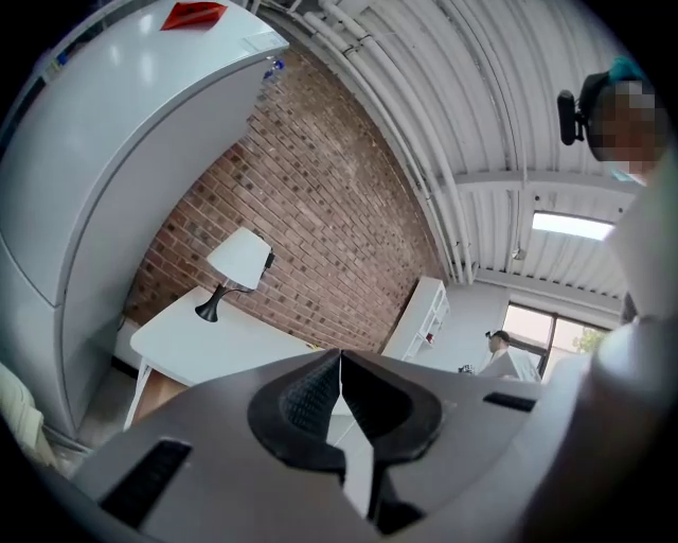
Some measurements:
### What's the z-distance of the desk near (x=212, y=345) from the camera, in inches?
15.7 inches

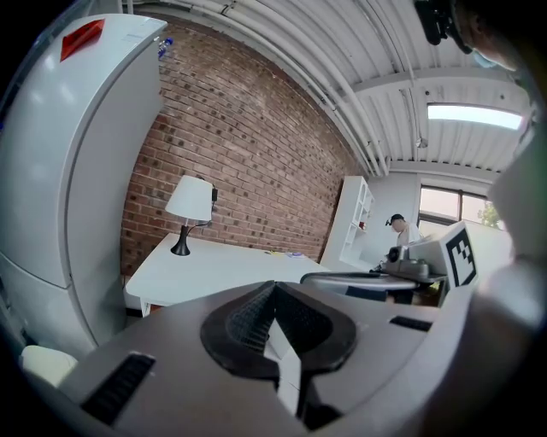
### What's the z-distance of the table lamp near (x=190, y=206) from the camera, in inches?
18.7 inches

